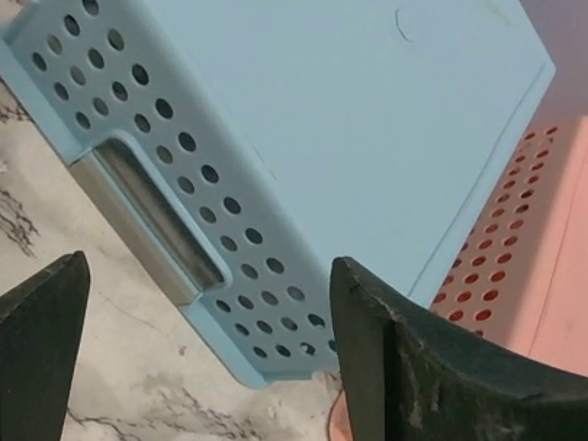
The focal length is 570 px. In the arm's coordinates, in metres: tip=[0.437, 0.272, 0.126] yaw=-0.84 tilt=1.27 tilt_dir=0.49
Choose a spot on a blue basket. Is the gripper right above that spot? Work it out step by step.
Blue basket: pixel (302, 54)
Spot straight below the gripper: (60, 314)
Offset right in the image ≈ 0.057 m
Offset up in the image ≈ 0.095 m
Image right, in the arm's axes = (cos(yaw), sin(yaw)) = (cos(-0.84), sin(-0.84)) = (0.667, -0.745)
Image up, in the arm's axes = (-sin(yaw), cos(yaw)) = (0.745, 0.667)
Move = offset right * image right + offset up * image up = 0.057 * (0.667, -0.745) + 0.095 * (0.745, 0.667) = (0.109, 0.021) m
Target = tip + move = (0.437, 0.272) + (0.109, 0.021) = (0.546, 0.293) m
Distance to move = sqrt(0.109^2 + 0.021^2) = 0.111 m
Lined up (within 0.02 m)? 0.111 >= 0.02, so no
